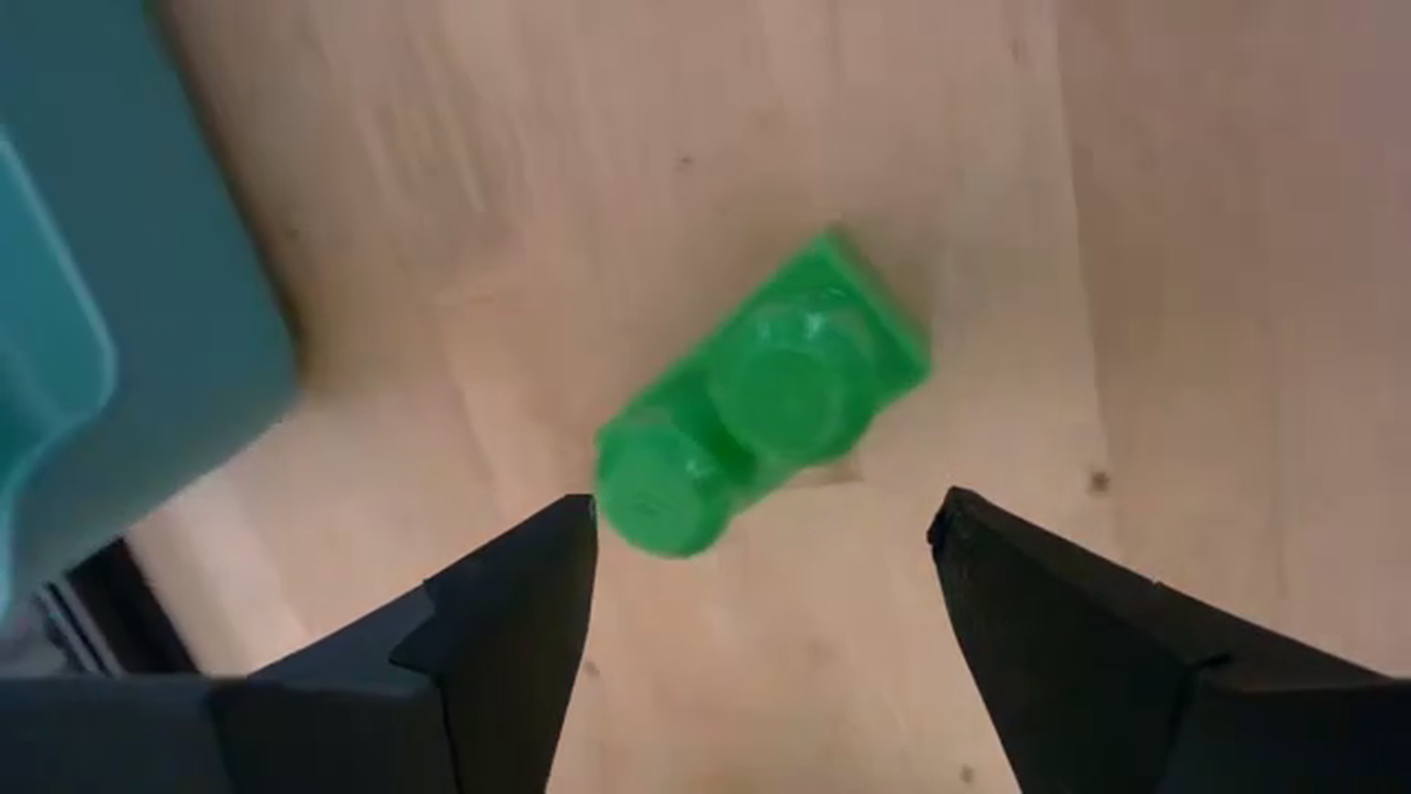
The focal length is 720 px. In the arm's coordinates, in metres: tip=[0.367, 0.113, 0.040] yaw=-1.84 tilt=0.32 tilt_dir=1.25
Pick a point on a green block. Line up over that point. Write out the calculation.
Green block: pixel (759, 398)
Spot straight below the gripper: (801, 481)
Error right in the picture ≈ -0.005 m
Error up in the picture ≈ 0.018 m
Picture right, in the arm's axes = (cos(yaw), sin(yaw)) = (cos(-1.84), sin(-1.84)) = (-0.266, -0.964)
Picture up, in the arm's axes = (-sin(yaw), cos(yaw)) = (0.964, -0.266)
Move = error right × picture right + error up × picture up = -0.005 × (-0.266, -0.964) + 0.018 × (0.964, -0.266) = (0.019, 0.000) m
Goal = tip + move = (0.367, 0.113) + (0.019, 0.000) = (0.386, 0.113) m
Length of the move = √(0.019² + 0.000²) = 0.019 m
Lined up before moving (within 0.02 m)? 0.019 < 0.02, so yes
